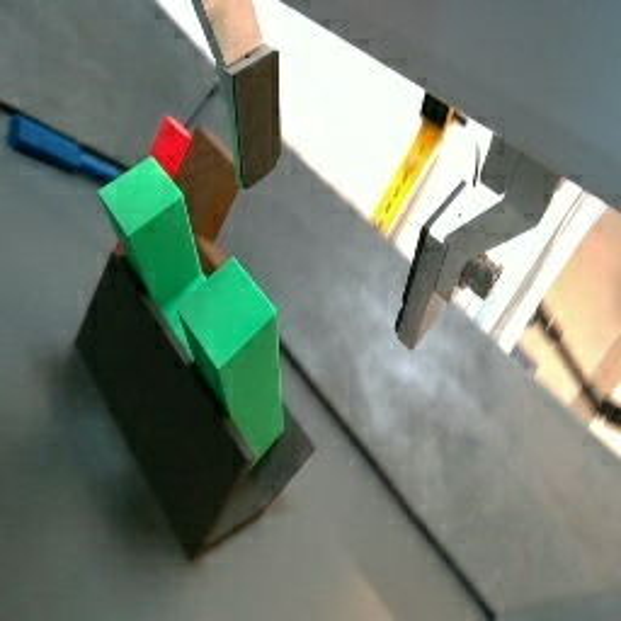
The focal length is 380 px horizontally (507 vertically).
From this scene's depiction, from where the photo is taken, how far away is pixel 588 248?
2.86 metres

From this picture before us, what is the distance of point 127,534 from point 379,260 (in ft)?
1.29

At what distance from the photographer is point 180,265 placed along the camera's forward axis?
20.5 centimetres

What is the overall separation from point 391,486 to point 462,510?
6.7cm

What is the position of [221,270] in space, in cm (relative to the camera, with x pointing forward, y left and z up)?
(16.4, 3.5, 1.4)

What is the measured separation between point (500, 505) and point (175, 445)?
320 millimetres

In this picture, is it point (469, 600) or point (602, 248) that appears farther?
point (602, 248)

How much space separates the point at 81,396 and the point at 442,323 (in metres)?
0.38

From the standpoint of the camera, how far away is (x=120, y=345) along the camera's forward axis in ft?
0.66

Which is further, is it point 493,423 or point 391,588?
point 493,423

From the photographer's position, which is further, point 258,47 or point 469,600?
point 469,600

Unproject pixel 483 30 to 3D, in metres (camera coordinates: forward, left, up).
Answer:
(0.061, -0.029, 0.034)

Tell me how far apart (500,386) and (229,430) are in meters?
0.36

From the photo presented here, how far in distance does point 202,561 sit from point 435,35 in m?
0.18

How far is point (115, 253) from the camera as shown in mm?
207

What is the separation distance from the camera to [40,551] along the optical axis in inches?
5.29

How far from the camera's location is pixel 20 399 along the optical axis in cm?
17.0

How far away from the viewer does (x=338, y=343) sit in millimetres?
430

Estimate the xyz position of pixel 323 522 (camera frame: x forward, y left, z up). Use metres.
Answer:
(0.258, -0.014, -0.107)

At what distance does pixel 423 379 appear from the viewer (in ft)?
1.36

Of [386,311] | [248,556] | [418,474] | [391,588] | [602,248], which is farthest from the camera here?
[602,248]

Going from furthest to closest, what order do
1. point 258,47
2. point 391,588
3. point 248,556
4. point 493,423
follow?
point 493,423, point 391,588, point 248,556, point 258,47

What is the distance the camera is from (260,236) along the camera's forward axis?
1.639 ft
